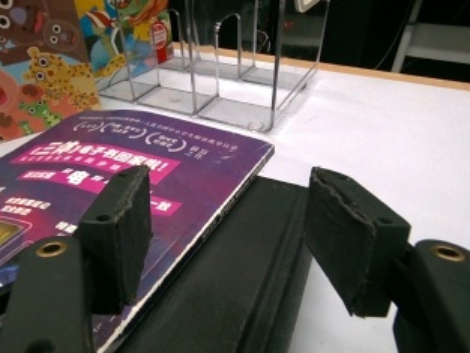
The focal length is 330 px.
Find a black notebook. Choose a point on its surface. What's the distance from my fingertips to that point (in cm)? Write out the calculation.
Where the fingertips would meet: at (227, 199), depth ≈ 11.2 cm
Black notebook: at (238, 277), depth ≈ 14.1 cm
Ahead = object depth - fingertip depth = 14.1 - 11.2 = 2.9 cm
Right of the fingertips ≈ 0.7 cm
Down from the fingertips ≈ 3.5 cm
Distance = √(ahead² + right² + down²) = √(2.9² + 0.7² + 3.5²) = 4.6 cm
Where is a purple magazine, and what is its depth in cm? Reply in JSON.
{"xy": [71, 187], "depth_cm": 18.1}
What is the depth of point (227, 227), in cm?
16.3
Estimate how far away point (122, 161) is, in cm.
19.8
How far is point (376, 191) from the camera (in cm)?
23.0
